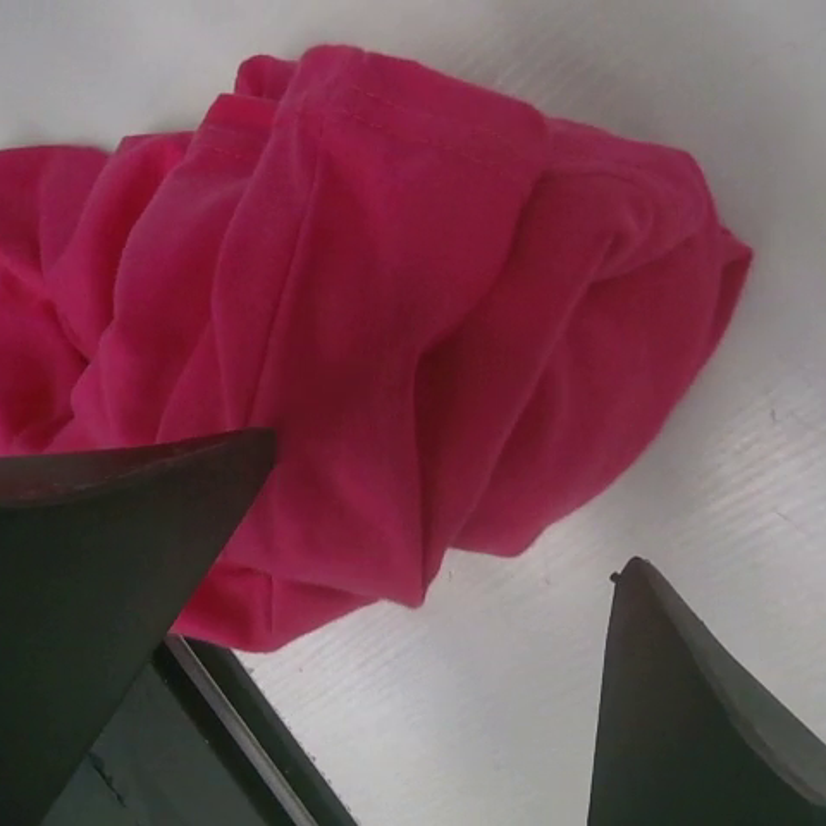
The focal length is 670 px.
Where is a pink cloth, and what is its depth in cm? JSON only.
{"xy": [467, 293], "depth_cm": 16.3}
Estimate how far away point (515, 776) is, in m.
0.282
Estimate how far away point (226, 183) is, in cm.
18.0
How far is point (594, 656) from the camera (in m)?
0.259
